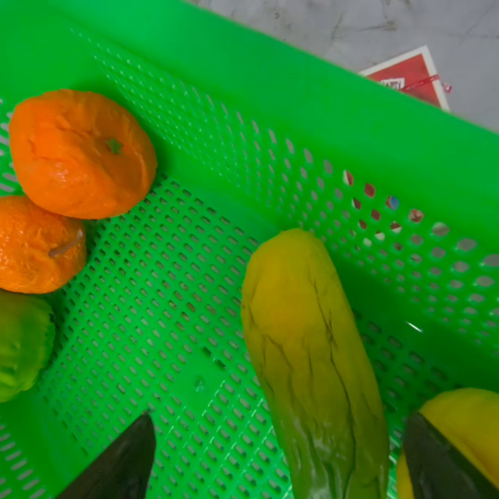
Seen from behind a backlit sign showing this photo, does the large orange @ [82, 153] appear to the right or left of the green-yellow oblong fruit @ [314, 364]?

Right

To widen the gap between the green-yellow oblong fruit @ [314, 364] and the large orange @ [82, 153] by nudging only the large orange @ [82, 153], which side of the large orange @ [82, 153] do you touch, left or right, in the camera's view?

Right

